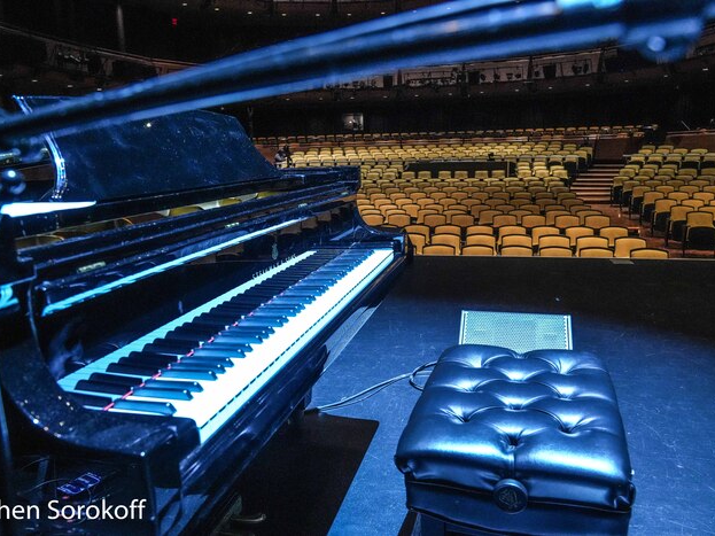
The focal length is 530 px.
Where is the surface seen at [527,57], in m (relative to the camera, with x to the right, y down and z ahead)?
(6.15, -7.62, 19.46)

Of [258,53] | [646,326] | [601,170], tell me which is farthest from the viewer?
[601,170]

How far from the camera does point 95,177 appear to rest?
1645mm

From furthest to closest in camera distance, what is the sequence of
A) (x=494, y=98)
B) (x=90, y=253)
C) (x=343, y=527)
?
1. (x=494, y=98)
2. (x=343, y=527)
3. (x=90, y=253)

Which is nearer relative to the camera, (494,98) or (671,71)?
(671,71)

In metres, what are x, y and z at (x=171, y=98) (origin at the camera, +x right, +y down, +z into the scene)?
(-0.17, -0.16, 0.48)

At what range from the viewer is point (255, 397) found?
112 cm

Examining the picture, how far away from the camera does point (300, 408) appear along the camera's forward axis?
89.1 inches

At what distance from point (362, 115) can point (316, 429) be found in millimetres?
22256

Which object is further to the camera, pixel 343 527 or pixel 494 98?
pixel 494 98

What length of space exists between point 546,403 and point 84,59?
1601 centimetres

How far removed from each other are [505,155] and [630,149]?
14.7ft

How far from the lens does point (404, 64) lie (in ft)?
1.34

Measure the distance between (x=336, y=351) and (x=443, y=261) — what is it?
8.57 feet

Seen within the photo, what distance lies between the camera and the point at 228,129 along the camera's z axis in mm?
2494

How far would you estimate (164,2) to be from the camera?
56.6 ft

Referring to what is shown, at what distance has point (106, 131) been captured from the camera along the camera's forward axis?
1790 millimetres

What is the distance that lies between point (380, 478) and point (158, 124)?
1.58m

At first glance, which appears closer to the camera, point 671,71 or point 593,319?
point 593,319

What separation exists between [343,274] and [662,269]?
2.86 m

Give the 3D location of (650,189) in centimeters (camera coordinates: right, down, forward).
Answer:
(520, -139, 960)

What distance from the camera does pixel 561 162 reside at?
1465cm

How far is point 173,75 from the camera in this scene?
46 centimetres
